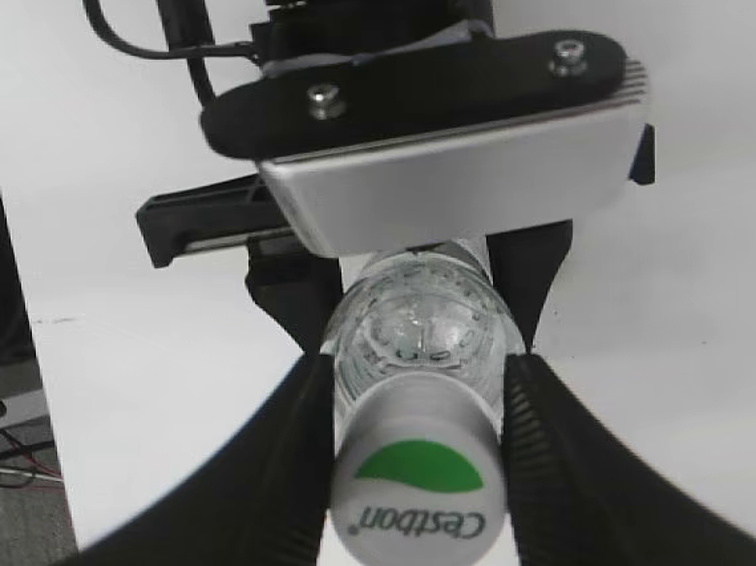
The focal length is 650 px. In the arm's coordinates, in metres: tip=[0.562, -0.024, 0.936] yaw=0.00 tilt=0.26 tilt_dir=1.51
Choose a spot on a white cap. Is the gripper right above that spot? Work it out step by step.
White cap: at (415, 498)
Where the gripper would land: (422, 404)
Gap right in the picture: about -0.002 m
Gap up in the picture: about -0.010 m
Picture right, in the arm's axes = (cos(yaw), sin(yaw)) = (cos(0.00), sin(0.00)) = (1.000, 0.000)
Picture up, in the arm's axes = (-sin(yaw), cos(yaw)) = (0.000, 1.000)
Move = gap right * picture right + gap up * picture up = -0.002 * (1.000, 0.000) + (-0.010) * (0.000, 1.000) = (-0.002, -0.010) m
Target = tip + move = (0.562, -0.024) + (-0.002, -0.010) = (0.560, -0.034) m
Length of the move = sqrt((-0.002)^2 + (-0.010)^2) = 0.010 m
Lined up (within 0.02 m)? 0.010 < 0.02, so yes
